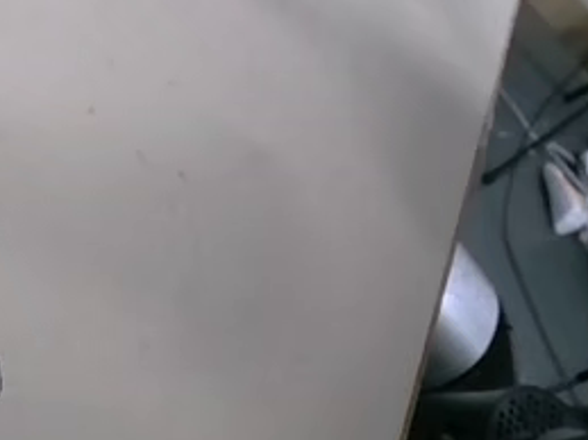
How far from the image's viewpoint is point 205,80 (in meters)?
0.175

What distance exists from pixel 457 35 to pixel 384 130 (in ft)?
0.189

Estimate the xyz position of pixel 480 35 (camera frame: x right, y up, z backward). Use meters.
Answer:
(0.052, 0.052, -0.265)

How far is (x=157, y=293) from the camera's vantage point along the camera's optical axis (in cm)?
14.2

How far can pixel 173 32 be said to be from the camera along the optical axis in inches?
6.90

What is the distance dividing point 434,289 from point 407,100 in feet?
0.165

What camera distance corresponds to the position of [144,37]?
0.169 meters

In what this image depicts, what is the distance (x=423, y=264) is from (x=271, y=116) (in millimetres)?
48

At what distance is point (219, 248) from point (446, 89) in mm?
105

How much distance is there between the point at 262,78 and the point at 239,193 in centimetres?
3.2

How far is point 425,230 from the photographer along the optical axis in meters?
0.206

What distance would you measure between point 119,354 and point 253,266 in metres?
0.037

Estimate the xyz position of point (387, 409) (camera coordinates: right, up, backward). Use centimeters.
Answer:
(1.8, -3.6, -16.9)

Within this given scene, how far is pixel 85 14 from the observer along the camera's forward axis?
6.31 inches

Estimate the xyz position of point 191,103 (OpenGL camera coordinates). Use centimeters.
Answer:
(-1.9, 2.2, -16.9)

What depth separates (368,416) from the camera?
0.539 feet

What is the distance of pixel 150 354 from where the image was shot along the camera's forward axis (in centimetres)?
13.4

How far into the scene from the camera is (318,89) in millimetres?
199
